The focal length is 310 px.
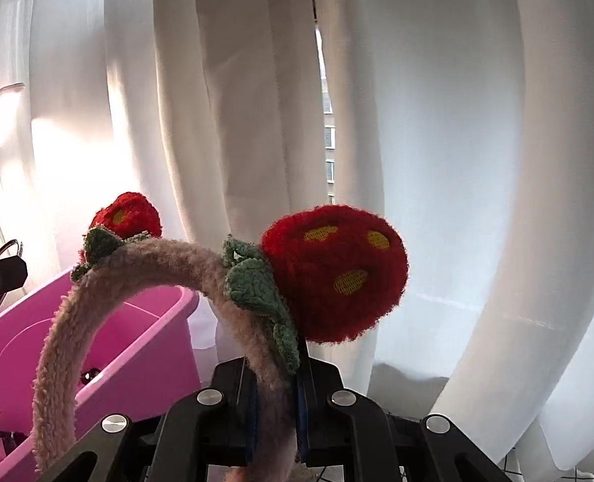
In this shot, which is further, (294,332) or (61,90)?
(61,90)

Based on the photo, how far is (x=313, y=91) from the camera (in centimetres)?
22.5

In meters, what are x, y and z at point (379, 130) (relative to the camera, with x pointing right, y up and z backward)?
(0.053, 0.071, -0.180)

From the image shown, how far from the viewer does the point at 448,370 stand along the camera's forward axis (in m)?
0.295

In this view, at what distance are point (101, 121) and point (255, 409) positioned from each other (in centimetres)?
47.7

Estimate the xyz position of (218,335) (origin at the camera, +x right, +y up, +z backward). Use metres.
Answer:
(-0.100, -0.120, -0.367)

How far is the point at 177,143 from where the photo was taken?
0.838 ft

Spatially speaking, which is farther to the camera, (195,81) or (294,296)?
(195,81)

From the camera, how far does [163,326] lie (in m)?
0.256

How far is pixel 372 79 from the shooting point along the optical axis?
165 millimetres

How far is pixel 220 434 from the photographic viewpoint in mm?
63

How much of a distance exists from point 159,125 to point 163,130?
2.8cm

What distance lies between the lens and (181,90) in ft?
0.775

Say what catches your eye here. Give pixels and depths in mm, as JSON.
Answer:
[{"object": "fuzzy pink headband", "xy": [154, 271], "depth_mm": 125}]

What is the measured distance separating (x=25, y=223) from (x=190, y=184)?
529mm

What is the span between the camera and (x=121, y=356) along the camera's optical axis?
0.216 metres

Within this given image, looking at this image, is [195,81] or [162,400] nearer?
[195,81]

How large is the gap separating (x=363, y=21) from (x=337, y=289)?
158mm
